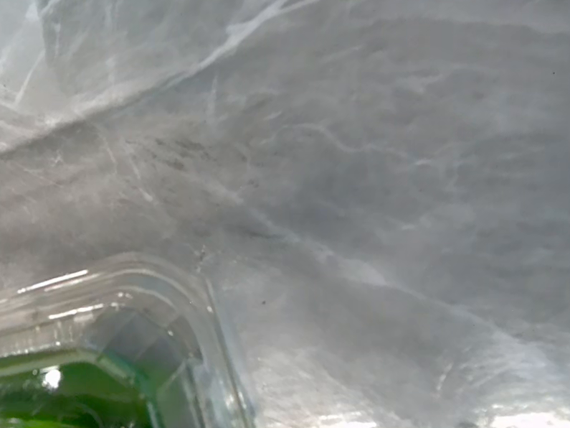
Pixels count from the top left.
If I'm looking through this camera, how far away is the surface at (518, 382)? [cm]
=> Around 14.0 centimetres.
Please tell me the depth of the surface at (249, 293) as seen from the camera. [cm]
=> Roughly 14.4 centimetres from the viewpoint.
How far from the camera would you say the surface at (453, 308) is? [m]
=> Somewhere near 0.140 metres.
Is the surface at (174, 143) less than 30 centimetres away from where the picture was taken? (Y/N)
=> Y
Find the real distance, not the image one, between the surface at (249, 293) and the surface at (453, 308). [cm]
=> About 5.2 centimetres.
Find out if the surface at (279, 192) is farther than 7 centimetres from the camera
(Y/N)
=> Y
